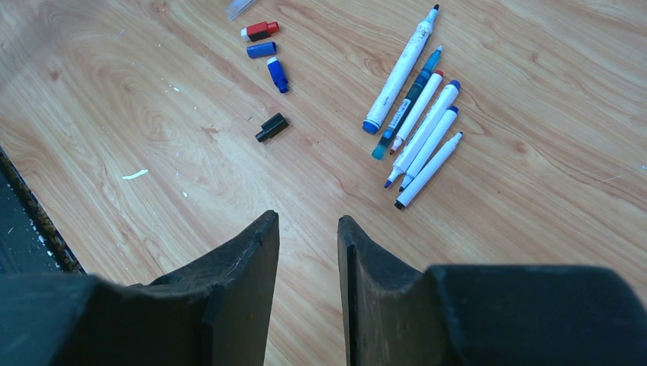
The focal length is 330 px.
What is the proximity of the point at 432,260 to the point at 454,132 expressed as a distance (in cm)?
11.1

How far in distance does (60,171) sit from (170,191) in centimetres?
16.3

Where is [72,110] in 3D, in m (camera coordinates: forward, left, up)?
(0.406, 0.310, 0.088)

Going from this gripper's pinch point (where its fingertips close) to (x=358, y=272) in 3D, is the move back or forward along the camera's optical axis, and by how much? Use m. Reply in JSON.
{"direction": "back", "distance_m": 0.067}

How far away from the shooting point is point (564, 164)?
0.257 m

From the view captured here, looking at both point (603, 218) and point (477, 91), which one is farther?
point (477, 91)

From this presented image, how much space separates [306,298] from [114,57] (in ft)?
1.242

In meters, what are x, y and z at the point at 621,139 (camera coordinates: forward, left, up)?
(0.251, -0.234, 0.033)

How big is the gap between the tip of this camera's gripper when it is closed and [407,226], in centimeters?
15.2

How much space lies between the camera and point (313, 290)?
0.933 ft

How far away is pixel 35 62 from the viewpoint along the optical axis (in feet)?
1.458

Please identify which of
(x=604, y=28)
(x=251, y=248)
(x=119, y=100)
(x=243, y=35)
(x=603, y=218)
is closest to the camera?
(x=251, y=248)

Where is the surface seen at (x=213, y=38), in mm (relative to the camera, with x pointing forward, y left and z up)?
(375, 123, 164)

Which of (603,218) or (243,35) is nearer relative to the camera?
(603,218)

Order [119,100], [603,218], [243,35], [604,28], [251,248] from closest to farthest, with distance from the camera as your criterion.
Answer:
1. [251,248]
2. [603,218]
3. [604,28]
4. [243,35]
5. [119,100]

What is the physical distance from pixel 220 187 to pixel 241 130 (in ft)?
0.204

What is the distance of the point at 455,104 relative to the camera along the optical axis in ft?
0.947

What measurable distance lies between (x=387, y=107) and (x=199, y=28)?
0.819ft

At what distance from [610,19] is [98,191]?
52.4 centimetres

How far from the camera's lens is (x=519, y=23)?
29.0cm

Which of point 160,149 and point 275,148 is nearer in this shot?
point 275,148

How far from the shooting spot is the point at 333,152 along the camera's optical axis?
0.307 metres

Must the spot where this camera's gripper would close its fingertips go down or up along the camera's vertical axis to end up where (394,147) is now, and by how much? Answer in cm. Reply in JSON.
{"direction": "up", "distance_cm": 4.8}

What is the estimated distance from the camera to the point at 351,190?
0.970ft

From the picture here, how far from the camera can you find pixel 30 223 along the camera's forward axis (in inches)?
15.10

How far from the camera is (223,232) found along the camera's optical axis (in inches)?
12.51

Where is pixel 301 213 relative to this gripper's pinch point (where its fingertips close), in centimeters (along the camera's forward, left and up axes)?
(15.3, 1.1, -1.2)
